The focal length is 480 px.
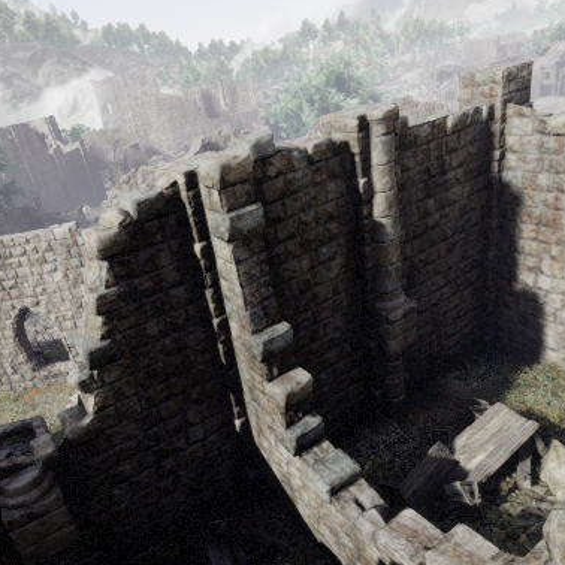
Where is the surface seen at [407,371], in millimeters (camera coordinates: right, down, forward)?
(3611, 2624, 14117)

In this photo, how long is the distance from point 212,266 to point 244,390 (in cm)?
303

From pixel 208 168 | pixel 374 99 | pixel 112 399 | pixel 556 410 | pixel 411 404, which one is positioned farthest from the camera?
pixel 374 99

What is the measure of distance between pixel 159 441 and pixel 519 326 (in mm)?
11524

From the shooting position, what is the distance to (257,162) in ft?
32.5

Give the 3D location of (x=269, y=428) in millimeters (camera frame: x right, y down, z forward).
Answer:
(-300, 3136, 10125)

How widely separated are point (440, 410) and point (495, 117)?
324 inches

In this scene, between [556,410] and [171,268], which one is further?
[556,410]

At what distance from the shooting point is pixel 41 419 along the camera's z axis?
9446 millimetres

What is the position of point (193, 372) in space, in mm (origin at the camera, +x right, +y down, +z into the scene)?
(-1967, 1979, 10257)

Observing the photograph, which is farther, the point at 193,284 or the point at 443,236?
the point at 443,236

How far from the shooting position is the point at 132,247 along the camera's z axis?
881 cm

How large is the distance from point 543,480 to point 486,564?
5.55m

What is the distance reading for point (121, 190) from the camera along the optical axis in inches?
1037

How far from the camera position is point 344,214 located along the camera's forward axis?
38.0 feet

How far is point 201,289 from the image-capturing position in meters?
9.86

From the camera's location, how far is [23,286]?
17990mm

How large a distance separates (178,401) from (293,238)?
4.43 meters

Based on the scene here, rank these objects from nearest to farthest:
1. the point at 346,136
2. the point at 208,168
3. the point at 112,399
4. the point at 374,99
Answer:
the point at 208,168
the point at 112,399
the point at 346,136
the point at 374,99

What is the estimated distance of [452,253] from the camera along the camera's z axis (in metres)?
14.3

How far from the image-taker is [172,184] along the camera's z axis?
8976mm

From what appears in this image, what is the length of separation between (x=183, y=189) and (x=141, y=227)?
1.06m

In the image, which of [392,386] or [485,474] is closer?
[485,474]
